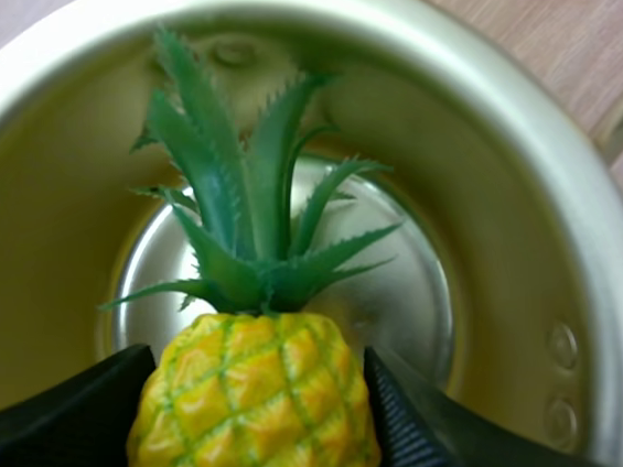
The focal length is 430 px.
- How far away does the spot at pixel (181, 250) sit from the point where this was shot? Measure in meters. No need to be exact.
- about 0.16m
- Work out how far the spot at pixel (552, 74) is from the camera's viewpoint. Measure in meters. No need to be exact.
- about 0.15m
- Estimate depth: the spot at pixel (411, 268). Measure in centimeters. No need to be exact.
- about 15cm
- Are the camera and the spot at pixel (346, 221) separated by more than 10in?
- nope
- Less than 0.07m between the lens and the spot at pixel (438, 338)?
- nope
